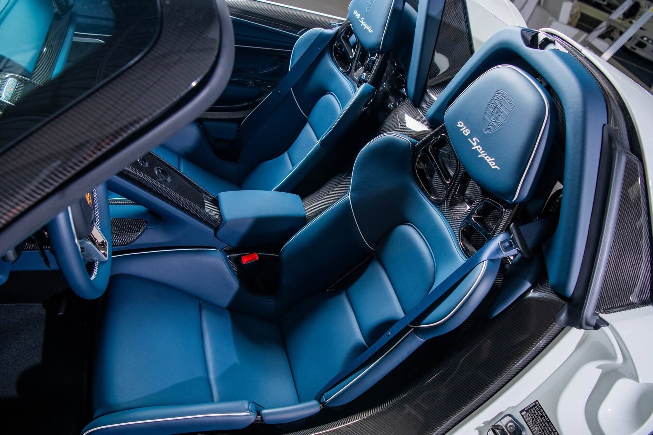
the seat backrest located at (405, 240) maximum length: 835 mm
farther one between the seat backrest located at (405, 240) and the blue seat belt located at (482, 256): the seat backrest
